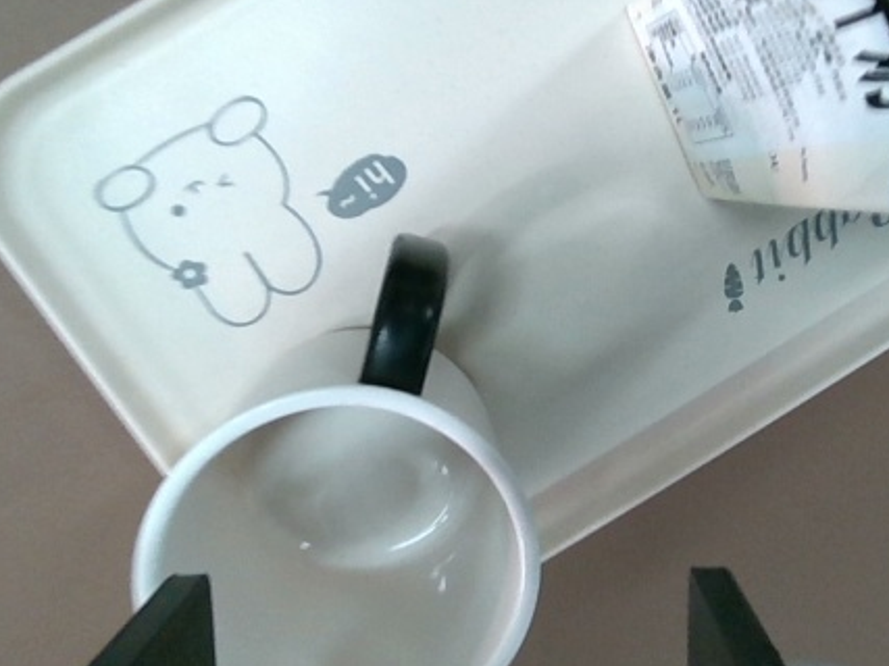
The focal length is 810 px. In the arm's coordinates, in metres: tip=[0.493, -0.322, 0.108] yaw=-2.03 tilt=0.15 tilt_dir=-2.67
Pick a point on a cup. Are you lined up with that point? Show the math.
Cup: pixel (338, 571)
Going straight down, the gripper lands at: (436, 406)
Gap right in the picture ≈ -0.035 m
Gap up in the picture ≈ -0.049 m
Picture right, in the arm's axes = (cos(yaw), sin(yaw)) = (cos(-2.03), sin(-2.03)) = (-0.443, -0.896)
Picture up, in the arm's axes = (-sin(yaw), cos(yaw)) = (0.896, -0.443)
Move = gap right × picture right + gap up × picture up = -0.035 × (-0.443, -0.896) + (-0.049) × (0.896, -0.443) = (-0.028, 0.053) m
New position = tip + move = (0.493, -0.322) + (-0.028, 0.053) = (0.465, -0.269) m
Distance to move = √((-0.028)² + 0.053²) = 0.060 m
Lined up (within 0.02 m)? 0.060 ≥ 0.02, so no
